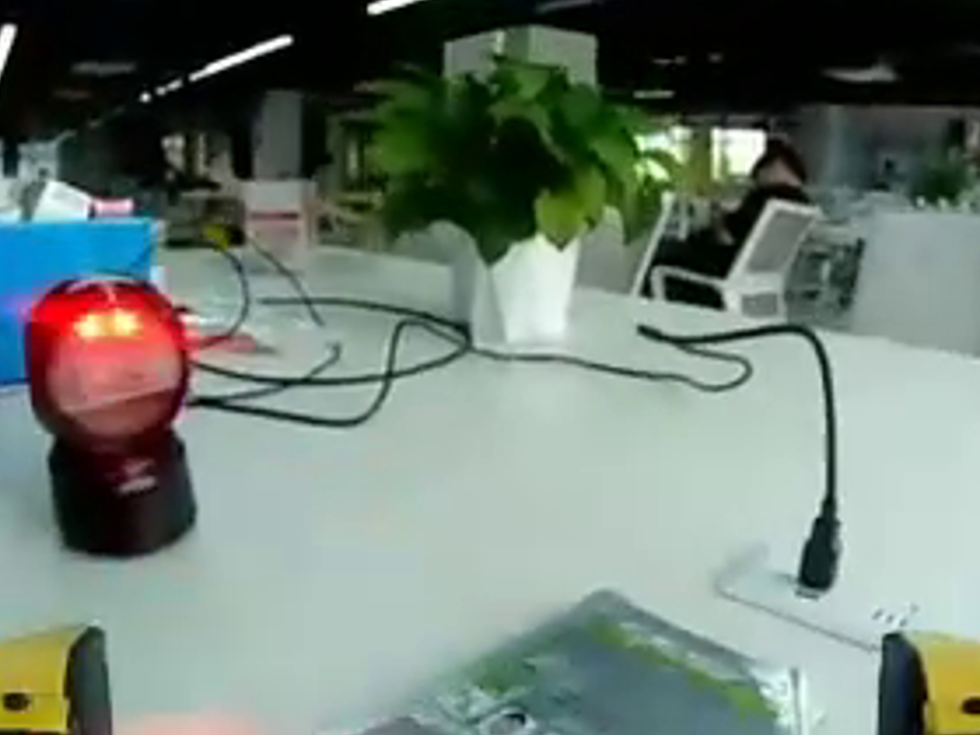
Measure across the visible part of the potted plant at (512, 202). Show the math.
True span ≈ 30.4 cm
Endpoints: (382, 218), (667, 184)
Span in pixels = sqrt((667 - 382)^2 + (218 - 184)^2) = 287 px
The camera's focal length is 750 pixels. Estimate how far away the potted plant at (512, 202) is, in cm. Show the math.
Distance = focal length * true span / span in pixels = 750 * 30.4 / 287 = 79.4 cm
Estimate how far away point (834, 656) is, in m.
0.26
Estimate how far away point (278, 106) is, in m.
5.75
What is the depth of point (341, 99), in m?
5.76
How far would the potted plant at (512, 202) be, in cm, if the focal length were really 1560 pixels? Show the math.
Distance = focal length * true span / span in pixels = 1560 * 30.4 / 287 = 165.2 cm
